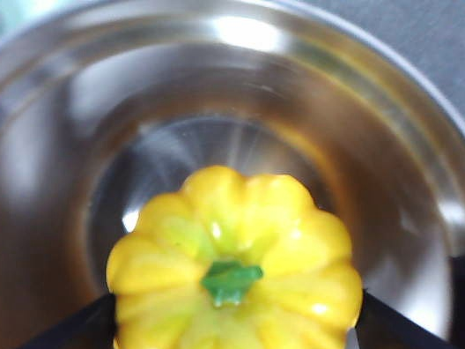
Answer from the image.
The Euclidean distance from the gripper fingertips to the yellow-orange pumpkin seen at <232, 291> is 0.028 meters.
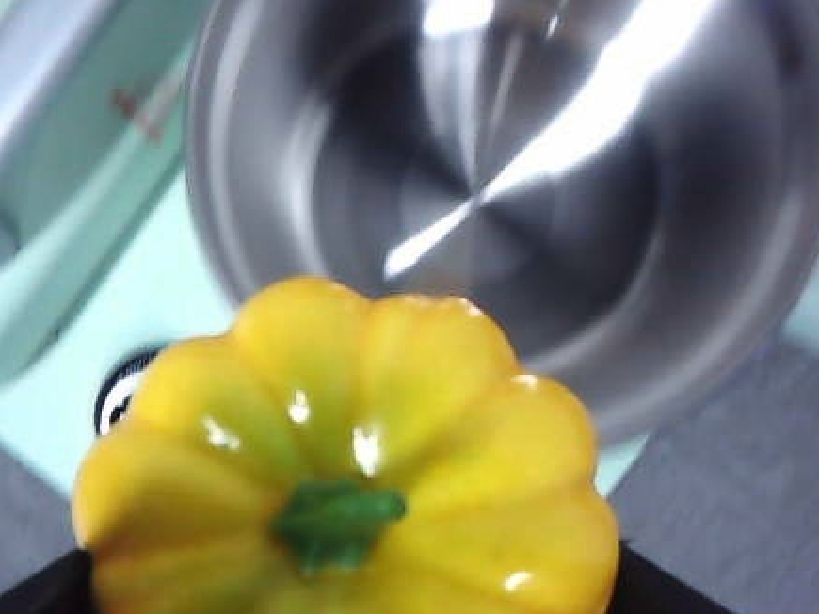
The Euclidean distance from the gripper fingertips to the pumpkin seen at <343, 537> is 0.022 meters.
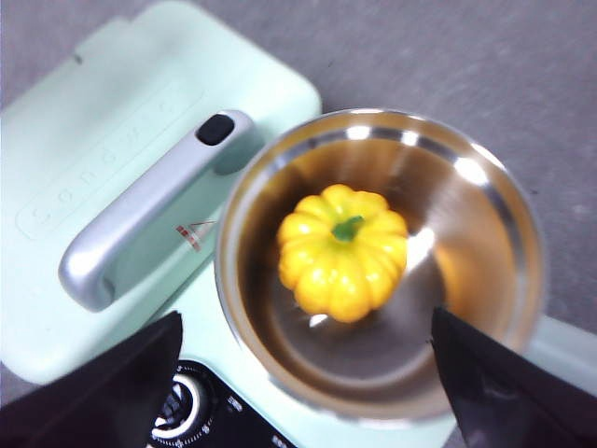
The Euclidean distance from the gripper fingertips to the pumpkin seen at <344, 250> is 0.115 meters.
